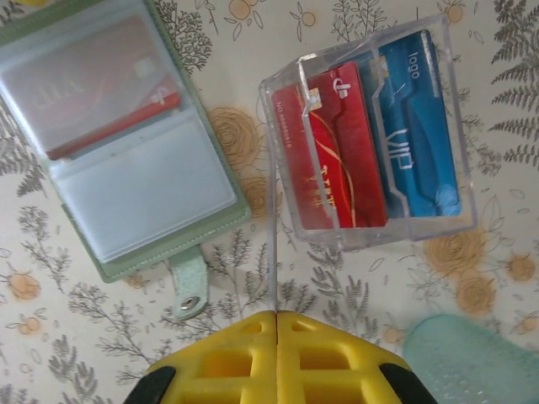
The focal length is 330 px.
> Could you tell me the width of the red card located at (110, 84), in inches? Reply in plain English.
To grasp the red card located at (110, 84), the gripper must open about 2.1 in.
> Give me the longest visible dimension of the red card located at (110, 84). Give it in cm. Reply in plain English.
The span of the red card located at (110, 84) along its longest direction is 8.8 cm.
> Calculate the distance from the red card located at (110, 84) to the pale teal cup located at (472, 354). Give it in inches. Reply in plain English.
The segment joining the red card located at (110, 84) and the pale teal cup located at (472, 354) has a length of 10.1 in.
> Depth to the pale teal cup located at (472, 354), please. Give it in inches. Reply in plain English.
Relative to the camera, the pale teal cup located at (472, 354) sits at a depth of 7.2 in.
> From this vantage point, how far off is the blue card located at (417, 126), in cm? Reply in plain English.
Relative to the camera, the blue card located at (417, 126) sits at a depth of 16.3 cm.
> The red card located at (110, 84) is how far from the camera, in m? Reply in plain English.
From the lens, the red card located at (110, 84) is about 0.188 m away.
